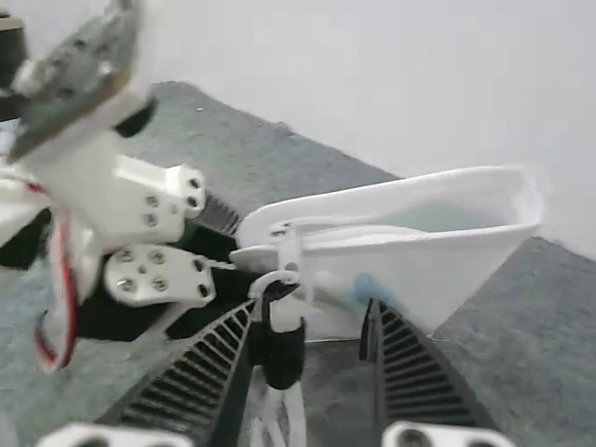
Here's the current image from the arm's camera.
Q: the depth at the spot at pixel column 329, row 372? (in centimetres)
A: 31.6cm or so.
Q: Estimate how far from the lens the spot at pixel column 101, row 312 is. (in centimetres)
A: Around 15.9cm.
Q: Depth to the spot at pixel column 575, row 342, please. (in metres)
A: 0.365m or so.
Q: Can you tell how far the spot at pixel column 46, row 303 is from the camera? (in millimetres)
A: That's 341mm.
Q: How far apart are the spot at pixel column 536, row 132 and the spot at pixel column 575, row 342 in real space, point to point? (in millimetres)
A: Best guess: 208mm.
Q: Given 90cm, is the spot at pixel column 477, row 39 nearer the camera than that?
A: Yes.
